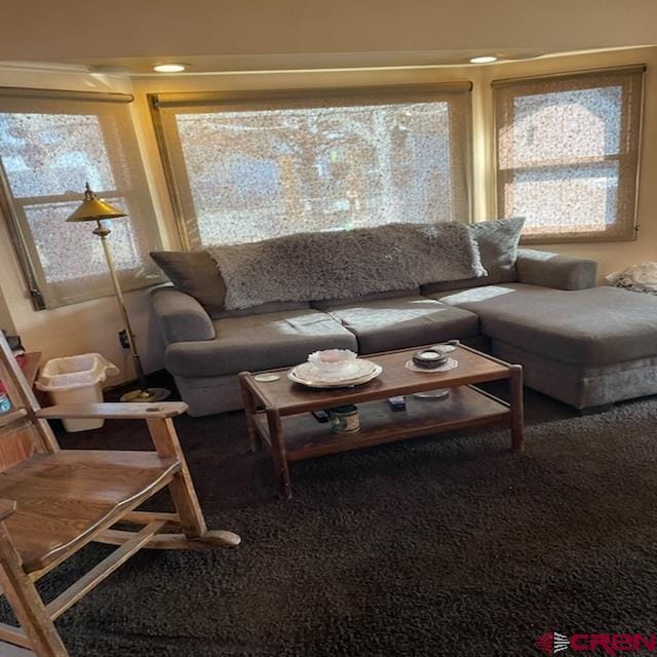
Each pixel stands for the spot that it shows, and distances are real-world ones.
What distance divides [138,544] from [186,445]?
0.89 meters

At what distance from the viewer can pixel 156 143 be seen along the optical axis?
329 centimetres

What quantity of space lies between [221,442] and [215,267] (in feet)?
4.06

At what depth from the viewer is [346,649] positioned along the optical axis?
1.22 metres

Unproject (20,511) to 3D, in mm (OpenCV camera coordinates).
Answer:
(-839, 498, 1287)

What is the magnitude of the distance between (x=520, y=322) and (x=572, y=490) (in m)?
0.97

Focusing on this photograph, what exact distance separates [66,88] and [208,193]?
1.02 metres

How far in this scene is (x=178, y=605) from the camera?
1.41 meters

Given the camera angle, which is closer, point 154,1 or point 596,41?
point 154,1

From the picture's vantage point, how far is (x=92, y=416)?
1543 mm

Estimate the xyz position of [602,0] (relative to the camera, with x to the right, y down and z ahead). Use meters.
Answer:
(1.69, -2.02, 2.92)

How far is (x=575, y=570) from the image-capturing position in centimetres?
140

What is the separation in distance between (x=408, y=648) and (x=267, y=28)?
2932 mm

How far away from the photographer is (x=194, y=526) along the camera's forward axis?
1601mm

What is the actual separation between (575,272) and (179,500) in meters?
2.69

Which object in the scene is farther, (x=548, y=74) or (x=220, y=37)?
(x=548, y=74)

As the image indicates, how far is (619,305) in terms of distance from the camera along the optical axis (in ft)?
8.26

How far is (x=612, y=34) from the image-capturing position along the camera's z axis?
9.78 feet

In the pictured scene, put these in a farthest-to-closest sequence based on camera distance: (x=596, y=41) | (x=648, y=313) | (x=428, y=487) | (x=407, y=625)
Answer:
(x=596, y=41) > (x=648, y=313) > (x=428, y=487) > (x=407, y=625)

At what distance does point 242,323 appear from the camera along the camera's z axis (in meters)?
2.89

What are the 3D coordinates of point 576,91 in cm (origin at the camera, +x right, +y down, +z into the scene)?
(177, -169, 338)

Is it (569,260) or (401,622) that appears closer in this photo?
(401,622)

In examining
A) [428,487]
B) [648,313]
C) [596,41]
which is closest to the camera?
[428,487]
